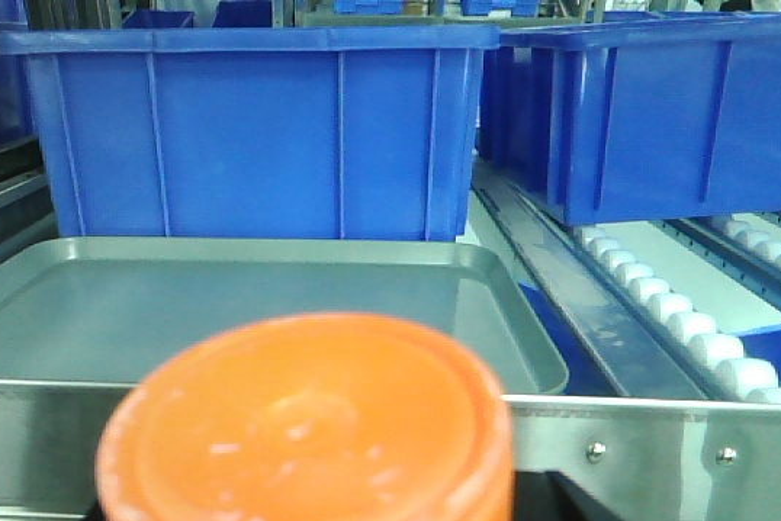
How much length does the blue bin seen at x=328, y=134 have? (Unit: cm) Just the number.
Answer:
32.7
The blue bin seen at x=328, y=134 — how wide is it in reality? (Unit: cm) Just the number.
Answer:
15.4
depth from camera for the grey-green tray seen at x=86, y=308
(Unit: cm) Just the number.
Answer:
48.1
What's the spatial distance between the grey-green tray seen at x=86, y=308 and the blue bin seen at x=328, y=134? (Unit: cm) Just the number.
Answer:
21.9
